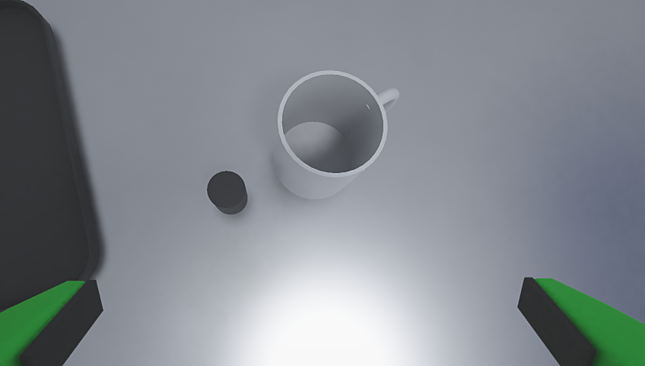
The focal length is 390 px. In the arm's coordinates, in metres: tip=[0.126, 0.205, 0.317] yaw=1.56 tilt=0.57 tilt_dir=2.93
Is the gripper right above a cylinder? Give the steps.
Cylinder: pixel (228, 192)
Going straight down, the gripper lands at: (274, 265)
Error right in the picture ≈ -0.041 m
Error up in the picture ≈ 0.060 m
Picture right, in the arm's axes = (cos(yaw), sin(yaw)) = (cos(1.56), sin(1.56)) = (0.011, 1.000)
Picture up, in the arm's axes = (-sin(yaw), cos(yaw)) = (-1.000, 0.011)
Move = error right · picture right + error up · picture up = -0.041 · (0.011, 1.000) + 0.060 · (-1.000, 0.011) = (-0.060, -0.040) m
Target = tip + move = (0.126, 0.205) + (-0.060, -0.040) = (0.066, 0.165) m
Distance to move = √((-0.060)² + (-0.040)²) = 0.072 m
Lined up (within 0.02 m)? 0.072 ≥ 0.02, so no
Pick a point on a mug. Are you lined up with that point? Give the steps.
Mug: pixel (329, 131)
Going straight down, the gripper lands at: (274, 265)
Error right in the picture ≈ 0.051 m
Error up in the picture ≈ 0.130 m
Picture right, in the arm's axes = (cos(yaw), sin(yaw)) = (cos(1.56), sin(1.56)) = (0.011, 1.000)
Picture up, in the arm's axes = (-sin(yaw), cos(yaw)) = (-1.000, 0.011)
Move = error right · picture right + error up · picture up = 0.051 · (0.011, 1.000) + 0.130 · (-1.000, 0.011) = (-0.129, 0.052) m
Target = tip + move = (0.126, 0.205) + (-0.129, 0.052) = (-0.003, 0.257) m
Distance to move = √((-0.129)² + 0.052²) = 0.139 m
Lined up (within 0.02 m)? 0.139 ≥ 0.02, so no
